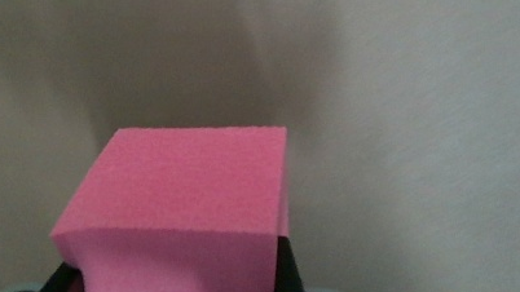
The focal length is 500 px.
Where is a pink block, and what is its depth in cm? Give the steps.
Position in the image: (170, 228)
Edge pixels: (66, 260), (274, 260)
Size in pixels = 274 − 66 = 208 px
True size ≈ 5.4 cm
Distance from the camera = focal length × true size / size in pixels = 500 × 5.4 / 208 = 13.0 cm
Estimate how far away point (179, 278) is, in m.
0.127
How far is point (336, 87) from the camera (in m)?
0.187
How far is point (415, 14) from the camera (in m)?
0.175
